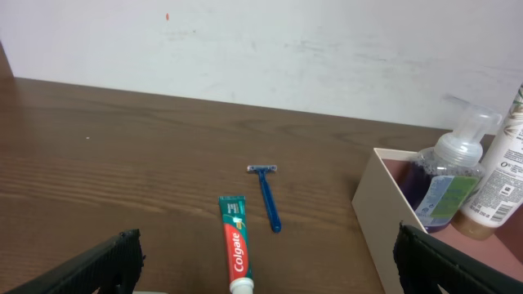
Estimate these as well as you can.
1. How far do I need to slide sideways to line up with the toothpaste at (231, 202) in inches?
left by 1.5
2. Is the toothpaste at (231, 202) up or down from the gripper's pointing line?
down
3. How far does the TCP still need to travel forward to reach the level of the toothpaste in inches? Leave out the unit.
7.6
